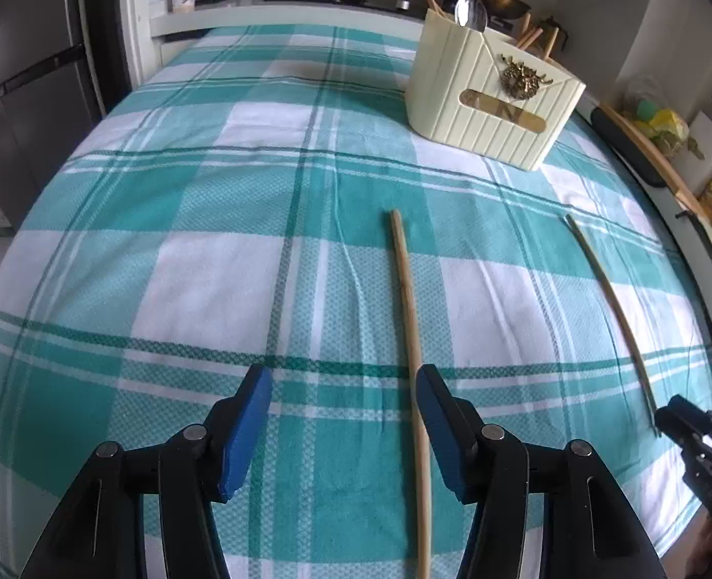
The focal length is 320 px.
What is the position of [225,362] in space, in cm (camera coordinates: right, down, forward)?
(-6.3, 3.6, 14.2)

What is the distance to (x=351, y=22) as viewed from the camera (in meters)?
0.479

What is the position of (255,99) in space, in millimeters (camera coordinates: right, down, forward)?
(-104, -202, 280)

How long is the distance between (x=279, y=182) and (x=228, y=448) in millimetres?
188

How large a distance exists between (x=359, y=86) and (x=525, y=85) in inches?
8.05

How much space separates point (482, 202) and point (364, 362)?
0.174m

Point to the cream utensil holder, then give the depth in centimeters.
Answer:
(489,100), 23.7 centimeters

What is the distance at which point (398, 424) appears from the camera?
0.464 ft

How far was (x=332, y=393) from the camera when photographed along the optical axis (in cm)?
14.4

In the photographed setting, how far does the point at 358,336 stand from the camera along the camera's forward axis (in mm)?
163

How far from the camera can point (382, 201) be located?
0.220 m

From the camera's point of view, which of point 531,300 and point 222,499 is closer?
point 222,499

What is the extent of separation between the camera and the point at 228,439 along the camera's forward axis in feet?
0.233

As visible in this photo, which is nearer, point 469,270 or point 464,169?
point 469,270

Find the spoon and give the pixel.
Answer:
(469, 10)

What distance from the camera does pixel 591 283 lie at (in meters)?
0.224

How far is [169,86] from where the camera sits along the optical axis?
11.43 inches

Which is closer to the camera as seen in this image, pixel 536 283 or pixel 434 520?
pixel 434 520

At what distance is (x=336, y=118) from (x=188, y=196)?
0.536ft
